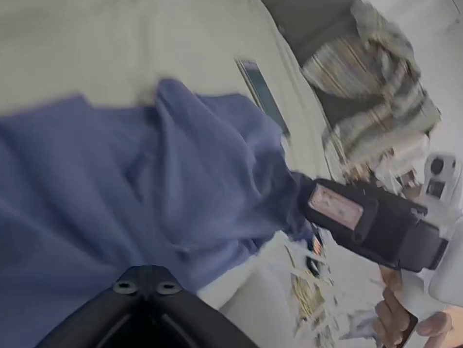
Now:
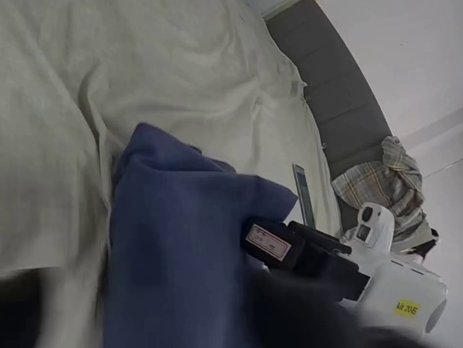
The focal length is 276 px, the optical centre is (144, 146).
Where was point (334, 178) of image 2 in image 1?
[303, 66]
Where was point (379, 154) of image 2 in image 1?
[352, 25]
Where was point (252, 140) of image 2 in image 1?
[137, 39]
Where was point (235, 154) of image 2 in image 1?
[95, 68]
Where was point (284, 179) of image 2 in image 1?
[223, 81]
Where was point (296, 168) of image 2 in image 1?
[242, 63]
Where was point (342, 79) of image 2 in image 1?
out of view
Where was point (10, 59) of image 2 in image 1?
out of view
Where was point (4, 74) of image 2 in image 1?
out of view
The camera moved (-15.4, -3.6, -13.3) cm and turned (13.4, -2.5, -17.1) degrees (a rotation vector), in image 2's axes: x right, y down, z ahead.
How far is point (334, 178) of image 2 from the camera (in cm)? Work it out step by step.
Match in image 1: (303, 66)
Lens distortion: too large to triangulate
Estimated depth ≈ 80.0 cm
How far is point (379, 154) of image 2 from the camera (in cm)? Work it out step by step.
Match in image 1: (352, 25)
Lens distortion: too large to triangulate
Estimated depth ≈ 70.4 cm
